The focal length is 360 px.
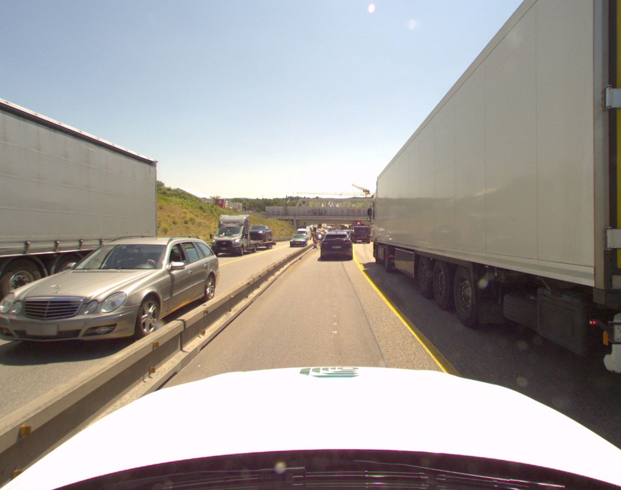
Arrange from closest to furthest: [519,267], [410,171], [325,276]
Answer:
[519,267] < [410,171] < [325,276]

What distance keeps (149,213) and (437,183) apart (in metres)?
9.65

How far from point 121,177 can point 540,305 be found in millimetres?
10757

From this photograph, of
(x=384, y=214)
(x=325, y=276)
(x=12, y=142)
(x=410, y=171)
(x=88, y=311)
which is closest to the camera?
(x=88, y=311)

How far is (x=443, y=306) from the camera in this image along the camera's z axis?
6826 millimetres

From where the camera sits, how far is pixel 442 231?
6.50 m

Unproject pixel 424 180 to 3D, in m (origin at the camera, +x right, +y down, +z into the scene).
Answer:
(2.50, -1.39, 7.69)

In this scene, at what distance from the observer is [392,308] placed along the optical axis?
7230 millimetres

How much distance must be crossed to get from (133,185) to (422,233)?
877 cm

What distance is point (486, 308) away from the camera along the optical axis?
482 centimetres

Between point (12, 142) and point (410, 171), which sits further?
point (410, 171)

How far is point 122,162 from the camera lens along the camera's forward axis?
1074 centimetres

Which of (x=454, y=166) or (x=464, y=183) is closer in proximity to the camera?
(x=464, y=183)

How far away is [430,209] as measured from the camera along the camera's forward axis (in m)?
7.25

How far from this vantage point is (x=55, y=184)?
814 centimetres

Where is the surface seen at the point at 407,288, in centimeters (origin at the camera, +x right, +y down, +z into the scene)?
(269, 118, 982)

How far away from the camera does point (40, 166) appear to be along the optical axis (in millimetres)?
7744

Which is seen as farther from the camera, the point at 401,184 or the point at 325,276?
the point at 325,276

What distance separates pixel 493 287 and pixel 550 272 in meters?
1.49

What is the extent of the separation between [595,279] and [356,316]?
430 centimetres

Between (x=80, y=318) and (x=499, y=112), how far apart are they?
6163 millimetres

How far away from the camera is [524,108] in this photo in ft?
12.0

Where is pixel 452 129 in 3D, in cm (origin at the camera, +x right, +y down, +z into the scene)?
(239, -190, 586)
